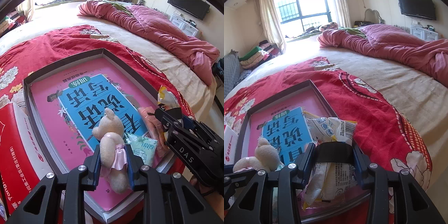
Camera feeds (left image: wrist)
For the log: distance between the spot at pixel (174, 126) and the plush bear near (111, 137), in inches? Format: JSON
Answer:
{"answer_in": 3.2}
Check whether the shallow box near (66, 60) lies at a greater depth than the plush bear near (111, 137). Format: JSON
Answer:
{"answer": true}
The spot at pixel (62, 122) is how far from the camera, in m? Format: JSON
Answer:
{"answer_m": 0.167}
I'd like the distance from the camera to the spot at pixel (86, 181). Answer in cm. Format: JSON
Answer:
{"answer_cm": 6.5}
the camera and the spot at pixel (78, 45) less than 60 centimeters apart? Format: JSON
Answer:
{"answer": true}
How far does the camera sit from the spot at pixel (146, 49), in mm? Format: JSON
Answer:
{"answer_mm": 385}
